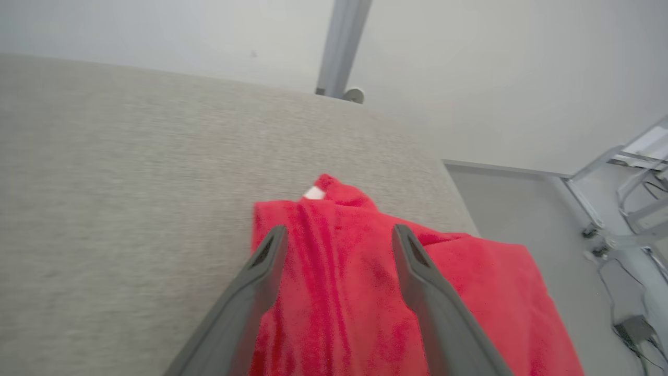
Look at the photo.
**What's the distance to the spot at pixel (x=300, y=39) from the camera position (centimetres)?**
39.0 centimetres

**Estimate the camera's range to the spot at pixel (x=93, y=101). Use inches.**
8.3 inches

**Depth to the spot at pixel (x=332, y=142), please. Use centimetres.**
25.8 centimetres

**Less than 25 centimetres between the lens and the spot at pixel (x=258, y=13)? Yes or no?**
no

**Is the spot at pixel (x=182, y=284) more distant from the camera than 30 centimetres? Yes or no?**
no

